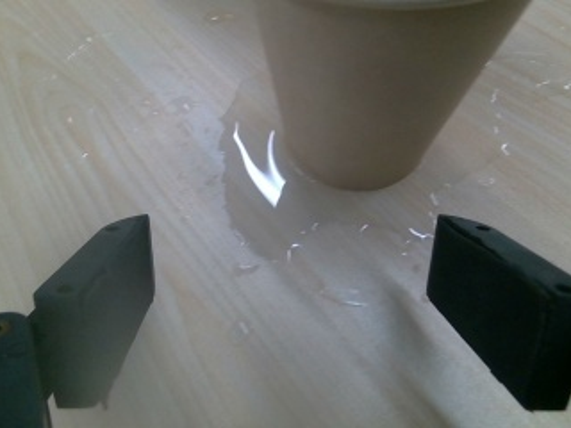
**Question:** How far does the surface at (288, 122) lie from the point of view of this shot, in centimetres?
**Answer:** 13.2

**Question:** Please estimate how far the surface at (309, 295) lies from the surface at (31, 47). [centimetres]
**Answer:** 19.0

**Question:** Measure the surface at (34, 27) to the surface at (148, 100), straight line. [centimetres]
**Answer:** 9.3

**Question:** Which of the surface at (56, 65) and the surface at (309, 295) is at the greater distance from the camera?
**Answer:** surface at (56, 65)

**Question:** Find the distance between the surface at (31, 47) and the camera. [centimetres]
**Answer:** 19.0

